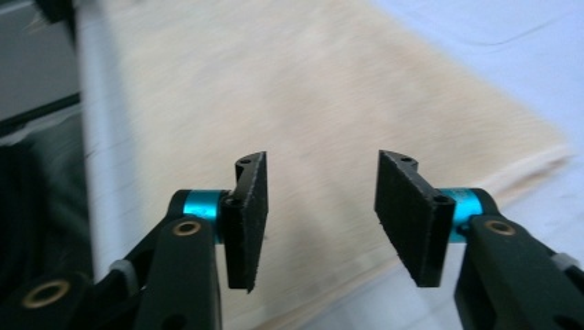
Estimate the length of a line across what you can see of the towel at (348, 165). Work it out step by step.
Real size ~ 27.9 cm
Endpoints: (87, 165), (562, 165)
Size in the image = 562 - 87 = 475 px
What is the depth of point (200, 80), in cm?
23.5
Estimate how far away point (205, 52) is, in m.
0.257
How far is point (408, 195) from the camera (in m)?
0.080
